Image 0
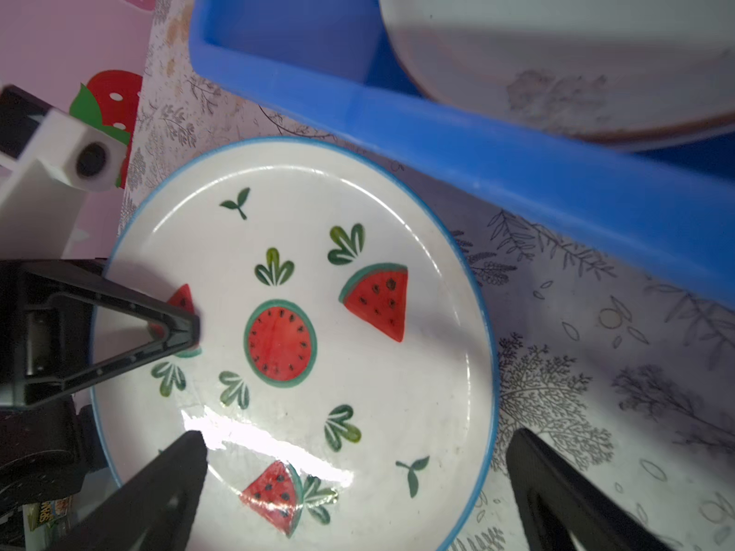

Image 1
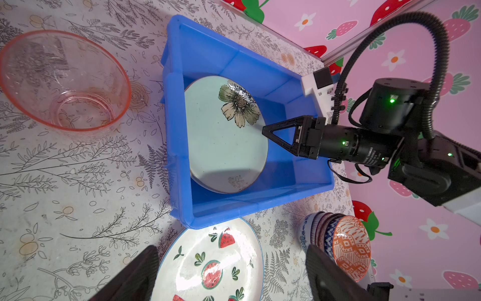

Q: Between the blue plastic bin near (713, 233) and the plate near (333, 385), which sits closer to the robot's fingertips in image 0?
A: plate
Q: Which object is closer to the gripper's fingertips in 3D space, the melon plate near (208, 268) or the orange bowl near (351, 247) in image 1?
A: melon plate
